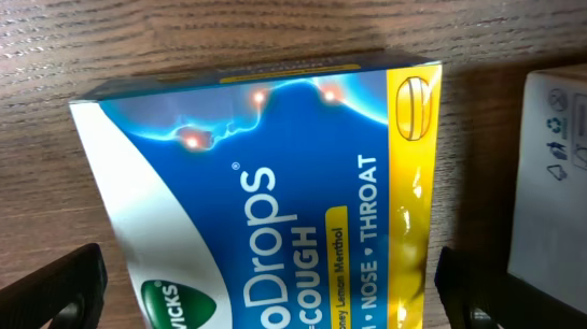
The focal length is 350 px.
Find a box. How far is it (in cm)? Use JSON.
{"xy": [263, 161], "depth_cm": 7.8}
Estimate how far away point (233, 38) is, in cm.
9.8
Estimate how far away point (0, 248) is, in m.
0.117
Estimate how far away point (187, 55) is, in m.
0.099
